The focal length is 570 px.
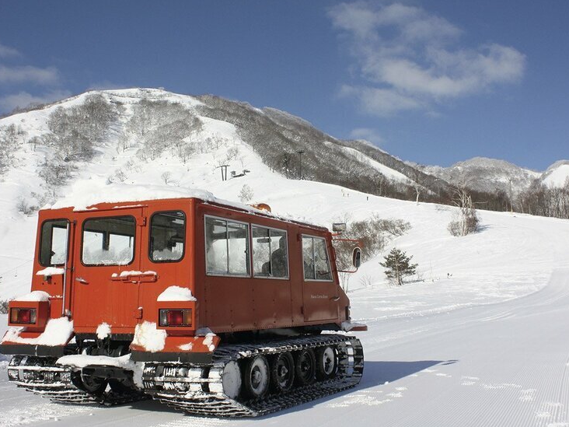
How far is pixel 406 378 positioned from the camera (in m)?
9.72

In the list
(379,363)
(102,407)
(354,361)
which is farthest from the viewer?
(379,363)

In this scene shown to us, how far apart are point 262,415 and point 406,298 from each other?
91.2 ft

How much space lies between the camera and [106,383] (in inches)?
311

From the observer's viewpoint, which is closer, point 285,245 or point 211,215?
point 211,215

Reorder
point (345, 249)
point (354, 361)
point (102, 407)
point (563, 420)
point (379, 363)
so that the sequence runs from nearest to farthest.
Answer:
1. point (563, 420)
2. point (102, 407)
3. point (354, 361)
4. point (379, 363)
5. point (345, 249)

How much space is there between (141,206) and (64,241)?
1343 millimetres

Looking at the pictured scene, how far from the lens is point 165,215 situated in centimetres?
705

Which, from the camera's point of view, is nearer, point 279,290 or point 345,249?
point 279,290

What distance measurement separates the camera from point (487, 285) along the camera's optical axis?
40078mm

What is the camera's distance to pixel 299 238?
9278mm

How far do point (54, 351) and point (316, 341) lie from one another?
382cm

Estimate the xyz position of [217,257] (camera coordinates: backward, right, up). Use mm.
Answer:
(-7137, -837, -545)

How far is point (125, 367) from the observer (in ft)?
21.9

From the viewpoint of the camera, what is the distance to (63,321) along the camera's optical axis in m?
7.39

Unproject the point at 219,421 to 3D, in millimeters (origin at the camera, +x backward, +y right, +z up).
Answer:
(-6750, -765, -2453)

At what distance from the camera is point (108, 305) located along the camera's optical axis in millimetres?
7167

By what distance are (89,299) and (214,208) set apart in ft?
6.54

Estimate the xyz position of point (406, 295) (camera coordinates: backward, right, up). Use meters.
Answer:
(-34.96, 7.59, -5.11)

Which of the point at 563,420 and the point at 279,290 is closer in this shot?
the point at 563,420

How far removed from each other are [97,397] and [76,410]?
1.01ft

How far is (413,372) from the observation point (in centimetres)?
1027

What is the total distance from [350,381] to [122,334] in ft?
13.3
